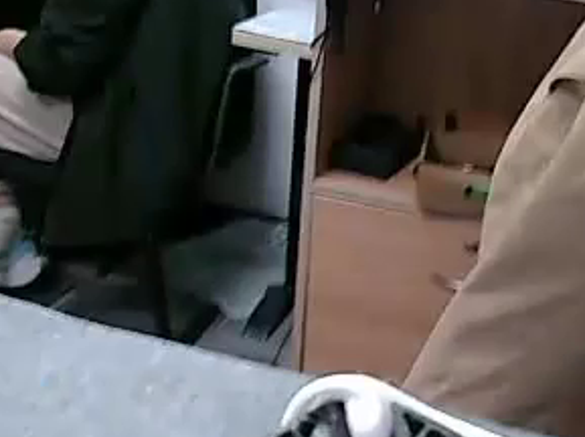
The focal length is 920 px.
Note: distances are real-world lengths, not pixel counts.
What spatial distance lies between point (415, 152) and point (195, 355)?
0.639 m

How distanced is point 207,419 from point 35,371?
151 millimetres

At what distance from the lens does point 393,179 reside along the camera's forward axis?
126.2 cm

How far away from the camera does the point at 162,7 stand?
149.2 centimetres

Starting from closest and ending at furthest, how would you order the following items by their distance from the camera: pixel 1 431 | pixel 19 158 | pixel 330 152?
pixel 1 431
pixel 330 152
pixel 19 158

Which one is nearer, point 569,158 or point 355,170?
point 569,158

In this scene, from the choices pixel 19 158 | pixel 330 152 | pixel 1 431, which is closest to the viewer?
pixel 1 431

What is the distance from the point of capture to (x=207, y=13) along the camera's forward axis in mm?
1538

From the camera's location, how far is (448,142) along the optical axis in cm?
127.5

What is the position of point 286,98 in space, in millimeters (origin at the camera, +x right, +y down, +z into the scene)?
(-11, -252, 1957)

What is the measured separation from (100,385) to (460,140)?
28.19 inches

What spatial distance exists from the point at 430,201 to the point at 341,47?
0.225 meters

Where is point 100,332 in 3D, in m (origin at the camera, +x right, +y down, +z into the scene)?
(-0.156, 0.094, 0.777)

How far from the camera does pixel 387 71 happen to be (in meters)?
1.286

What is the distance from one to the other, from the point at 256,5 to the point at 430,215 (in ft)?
2.483

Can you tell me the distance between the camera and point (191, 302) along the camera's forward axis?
6.078 feet

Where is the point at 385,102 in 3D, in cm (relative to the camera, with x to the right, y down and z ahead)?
(13.2, -16.5, 130.8)

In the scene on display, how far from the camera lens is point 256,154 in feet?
6.684

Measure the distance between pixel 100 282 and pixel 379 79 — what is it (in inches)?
31.97

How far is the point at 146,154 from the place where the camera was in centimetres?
157.2

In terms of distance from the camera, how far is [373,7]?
3.882ft
